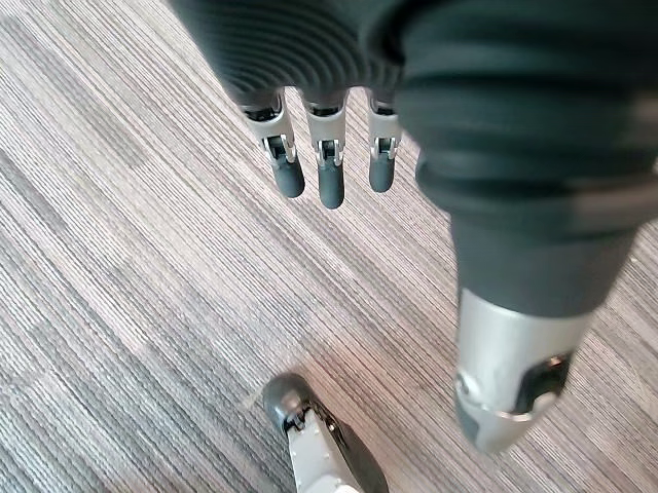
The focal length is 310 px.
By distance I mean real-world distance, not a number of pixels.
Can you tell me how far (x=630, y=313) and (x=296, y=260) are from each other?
1.878ft

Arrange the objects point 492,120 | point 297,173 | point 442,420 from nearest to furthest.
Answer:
1. point 492,120
2. point 297,173
3. point 442,420

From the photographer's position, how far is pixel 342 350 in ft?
1.424

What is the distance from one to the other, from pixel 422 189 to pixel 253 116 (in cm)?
7.5

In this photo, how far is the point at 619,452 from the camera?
0.453 metres

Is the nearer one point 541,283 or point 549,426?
point 541,283

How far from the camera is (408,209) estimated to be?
1.685 ft

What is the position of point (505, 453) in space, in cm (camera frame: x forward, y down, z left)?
(42.6, 27.1, -22.9)

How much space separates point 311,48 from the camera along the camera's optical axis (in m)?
0.066

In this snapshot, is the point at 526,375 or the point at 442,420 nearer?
the point at 526,375

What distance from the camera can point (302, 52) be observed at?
0.068 meters

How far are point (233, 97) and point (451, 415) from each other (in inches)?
18.46

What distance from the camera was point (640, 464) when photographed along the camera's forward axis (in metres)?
0.454

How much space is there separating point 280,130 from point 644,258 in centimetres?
75.7

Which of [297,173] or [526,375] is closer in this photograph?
[526,375]

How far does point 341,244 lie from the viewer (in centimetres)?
48.0

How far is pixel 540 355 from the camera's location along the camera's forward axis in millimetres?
60

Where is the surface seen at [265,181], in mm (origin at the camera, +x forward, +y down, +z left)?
(500, -120, 117)

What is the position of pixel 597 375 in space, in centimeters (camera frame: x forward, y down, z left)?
(47.9, 18.5, -40.0)

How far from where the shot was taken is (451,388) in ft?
1.440

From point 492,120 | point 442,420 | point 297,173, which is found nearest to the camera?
point 492,120

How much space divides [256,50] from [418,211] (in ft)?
1.554

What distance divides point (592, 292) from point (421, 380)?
1.382 feet
